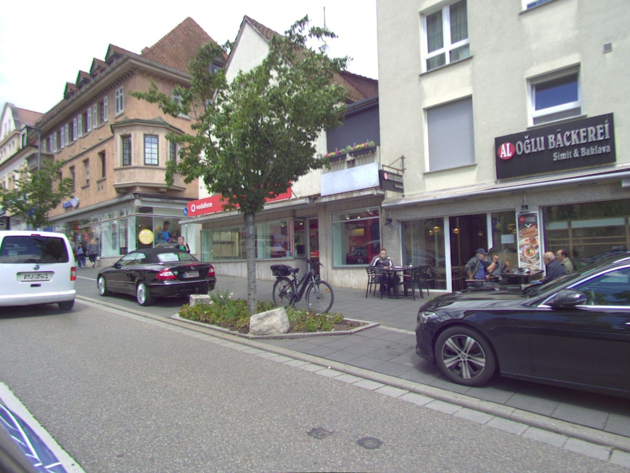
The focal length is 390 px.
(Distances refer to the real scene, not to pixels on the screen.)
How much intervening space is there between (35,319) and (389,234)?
868cm

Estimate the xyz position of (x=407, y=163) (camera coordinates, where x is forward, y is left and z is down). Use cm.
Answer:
(1115, -267, -203)

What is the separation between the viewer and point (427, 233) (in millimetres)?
12906

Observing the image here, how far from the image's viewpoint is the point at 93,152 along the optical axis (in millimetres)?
24233

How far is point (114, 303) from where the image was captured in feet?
35.0

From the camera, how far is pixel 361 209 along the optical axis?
40.9 feet

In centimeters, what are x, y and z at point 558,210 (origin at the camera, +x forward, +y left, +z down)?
(884, -564, -58)

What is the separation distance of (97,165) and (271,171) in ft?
66.0

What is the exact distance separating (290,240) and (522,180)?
811 centimetres

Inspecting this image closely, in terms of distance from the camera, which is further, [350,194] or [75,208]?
[75,208]

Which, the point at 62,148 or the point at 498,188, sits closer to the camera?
the point at 498,188

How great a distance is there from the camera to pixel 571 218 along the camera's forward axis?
28.5 ft

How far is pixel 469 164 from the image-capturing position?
32.6ft

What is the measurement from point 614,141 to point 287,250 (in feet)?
37.9

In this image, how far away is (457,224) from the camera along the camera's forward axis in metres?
15.2

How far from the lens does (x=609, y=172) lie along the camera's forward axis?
25.3ft

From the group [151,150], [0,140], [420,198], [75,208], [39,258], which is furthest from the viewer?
[0,140]

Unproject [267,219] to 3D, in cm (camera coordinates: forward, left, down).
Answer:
(1560, 184, -64)

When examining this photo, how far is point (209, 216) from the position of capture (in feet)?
61.0

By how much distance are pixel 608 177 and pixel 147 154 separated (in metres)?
19.9

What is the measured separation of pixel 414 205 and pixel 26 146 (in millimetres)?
36577

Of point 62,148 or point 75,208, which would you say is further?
point 62,148

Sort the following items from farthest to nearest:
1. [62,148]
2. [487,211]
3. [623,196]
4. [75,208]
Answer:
[62,148], [75,208], [487,211], [623,196]
